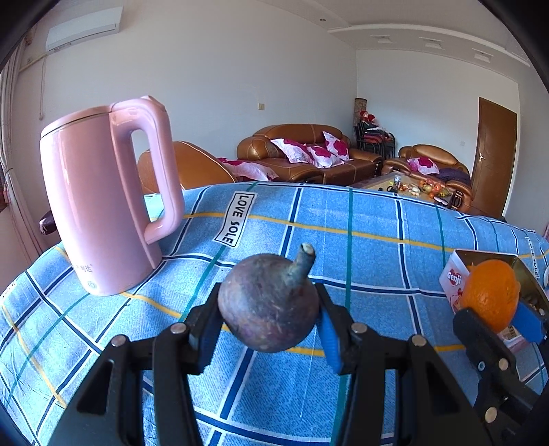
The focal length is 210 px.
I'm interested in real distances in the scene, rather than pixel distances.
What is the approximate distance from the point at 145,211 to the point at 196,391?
206mm

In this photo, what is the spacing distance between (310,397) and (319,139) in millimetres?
3041

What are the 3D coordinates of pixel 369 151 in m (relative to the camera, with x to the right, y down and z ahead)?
(1.831, -1.511, 3.290)

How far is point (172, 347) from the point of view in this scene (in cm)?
6.3

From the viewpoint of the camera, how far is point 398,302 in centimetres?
18.8

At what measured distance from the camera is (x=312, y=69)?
98.53 inches

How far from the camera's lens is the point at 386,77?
108.57 inches

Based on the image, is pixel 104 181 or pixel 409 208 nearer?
pixel 104 181

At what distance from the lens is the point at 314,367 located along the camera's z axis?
0.14 metres

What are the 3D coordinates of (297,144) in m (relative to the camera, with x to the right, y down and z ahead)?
(0.315, -0.980, 2.118)

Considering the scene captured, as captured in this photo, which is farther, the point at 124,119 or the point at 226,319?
the point at 124,119

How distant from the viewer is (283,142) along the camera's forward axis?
213.7cm

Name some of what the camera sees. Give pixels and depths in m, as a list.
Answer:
- stem (301, 265): 0.080 m
- blue checked cloth (343, 240): 0.258 m
- pink kettle (103, 206): 0.169 m

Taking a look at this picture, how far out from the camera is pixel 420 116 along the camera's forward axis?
2644 mm

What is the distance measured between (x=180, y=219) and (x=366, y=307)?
0.22m

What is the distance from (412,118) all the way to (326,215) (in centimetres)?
421.8

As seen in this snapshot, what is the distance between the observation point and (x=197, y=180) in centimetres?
90.0

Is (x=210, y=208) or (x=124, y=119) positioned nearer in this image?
(x=124, y=119)
